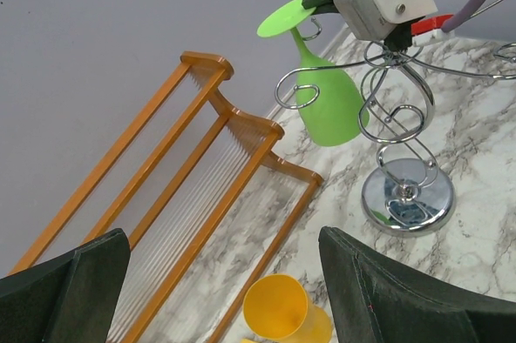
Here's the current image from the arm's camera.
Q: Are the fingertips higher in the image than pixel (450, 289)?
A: Yes.
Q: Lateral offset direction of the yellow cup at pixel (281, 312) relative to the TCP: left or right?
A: It's right for the yellow cup at pixel (281, 312).
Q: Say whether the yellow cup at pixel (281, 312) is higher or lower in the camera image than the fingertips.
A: In the camera image, the yellow cup at pixel (281, 312) appears lower than the fingertips.
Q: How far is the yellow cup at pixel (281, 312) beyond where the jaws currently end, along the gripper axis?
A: Approximately 4.0 in.
